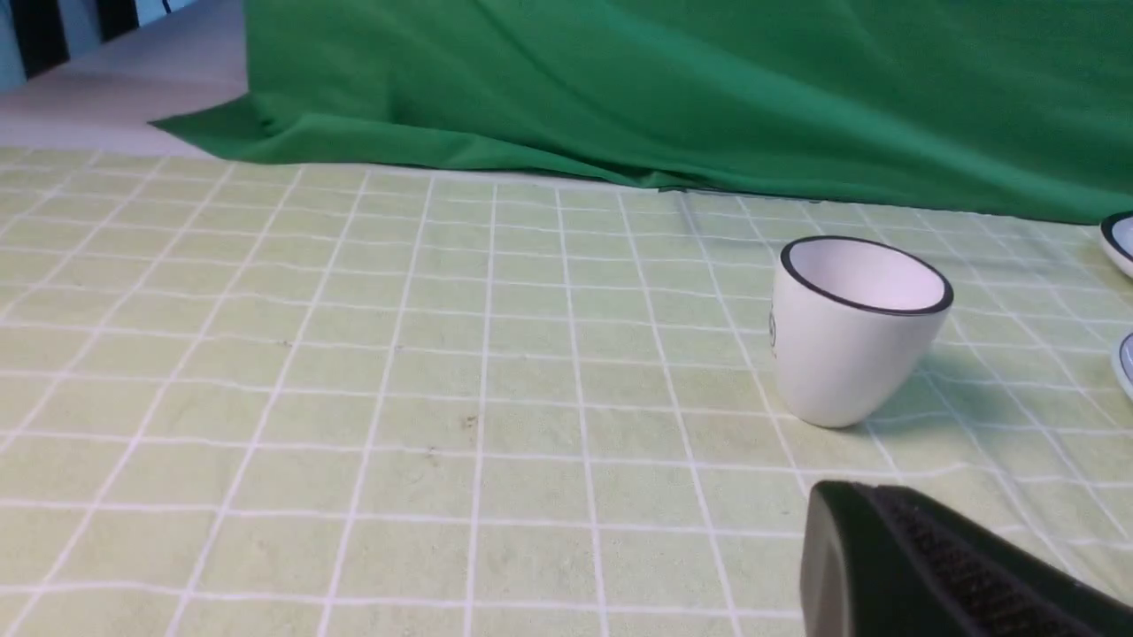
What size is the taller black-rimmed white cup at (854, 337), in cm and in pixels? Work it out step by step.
Physical span ≈ 9.2 cm
Endpoints: (840, 426), (871, 241)
Span in pixels = √((871 - 840)² + (426 - 241)²) = 188 px
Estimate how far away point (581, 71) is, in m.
0.594
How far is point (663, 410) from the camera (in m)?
0.384
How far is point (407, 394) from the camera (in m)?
0.374
